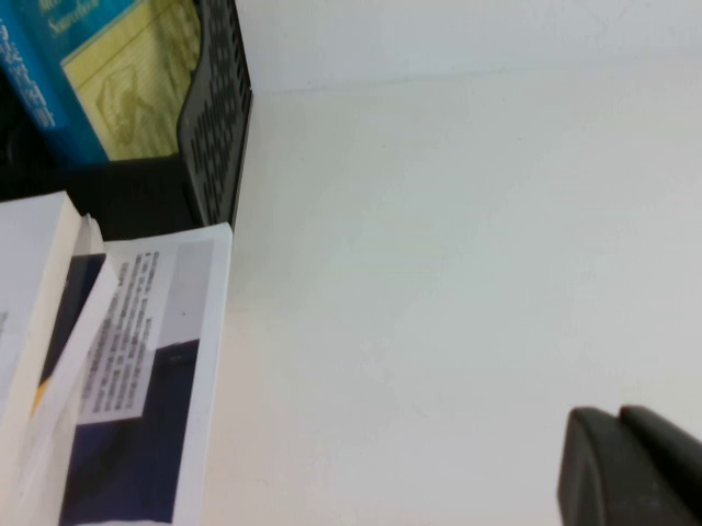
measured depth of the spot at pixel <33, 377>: 9 inches
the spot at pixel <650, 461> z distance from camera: 4 inches
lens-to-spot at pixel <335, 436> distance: 12 inches
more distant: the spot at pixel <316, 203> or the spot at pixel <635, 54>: The spot at pixel <635, 54>
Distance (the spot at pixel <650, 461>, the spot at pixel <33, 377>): 8 inches
